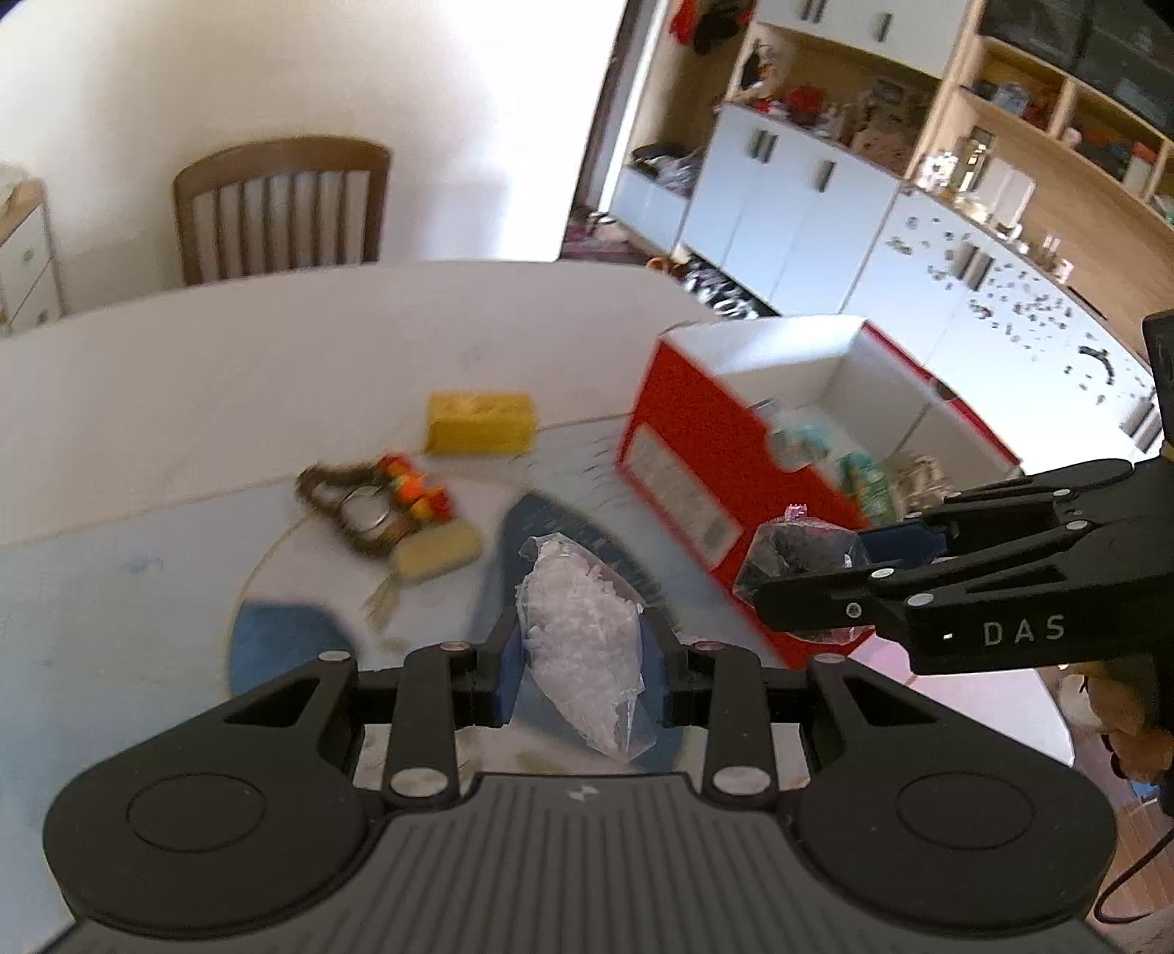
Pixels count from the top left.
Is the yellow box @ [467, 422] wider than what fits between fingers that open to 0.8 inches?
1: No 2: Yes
2
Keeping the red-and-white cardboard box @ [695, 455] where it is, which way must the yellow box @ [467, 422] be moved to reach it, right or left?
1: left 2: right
2
